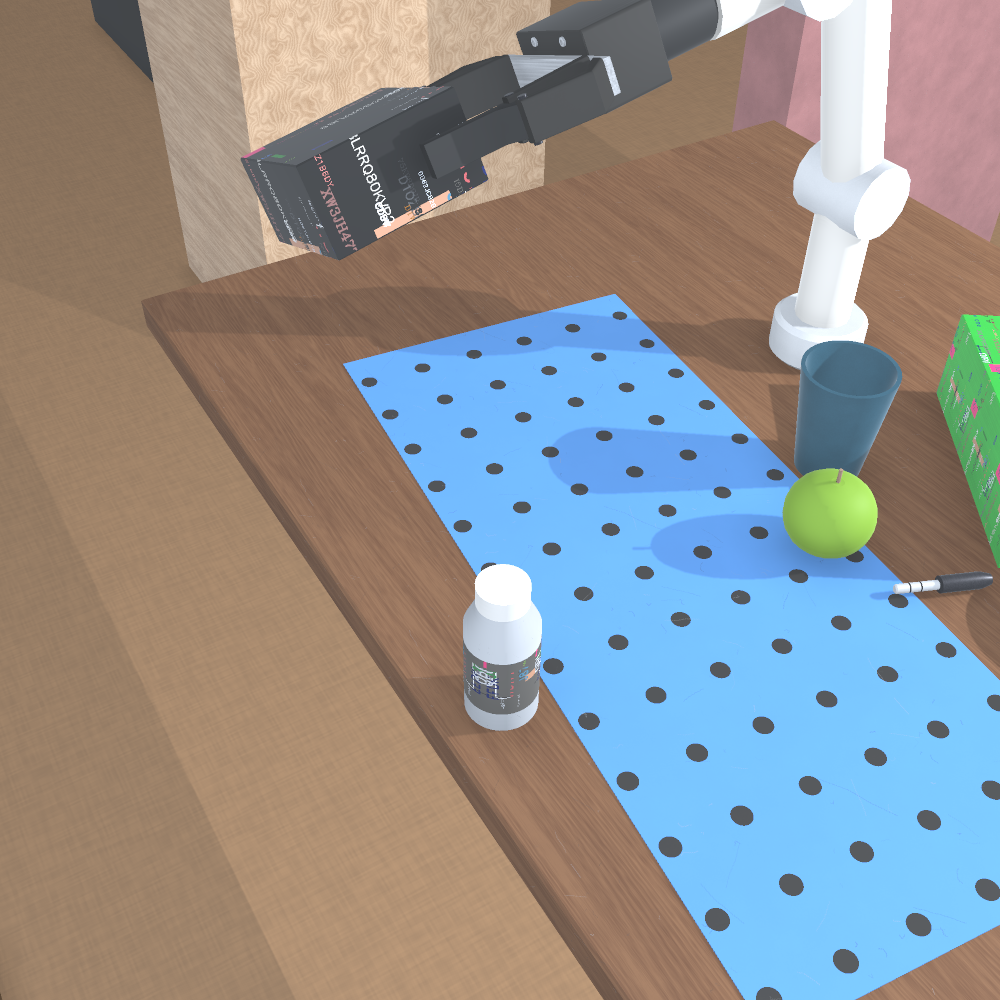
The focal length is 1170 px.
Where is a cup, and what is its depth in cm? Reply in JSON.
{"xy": [840, 416], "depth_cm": 77.9}
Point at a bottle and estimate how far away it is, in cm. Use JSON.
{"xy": [502, 650], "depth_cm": 62.3}
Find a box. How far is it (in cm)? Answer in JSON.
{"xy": [359, 171], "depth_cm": 56.2}
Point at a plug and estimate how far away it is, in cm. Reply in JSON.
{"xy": [948, 583], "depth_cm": 74.4}
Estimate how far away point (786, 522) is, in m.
0.762
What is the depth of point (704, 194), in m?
1.144
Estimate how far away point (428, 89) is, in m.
0.589
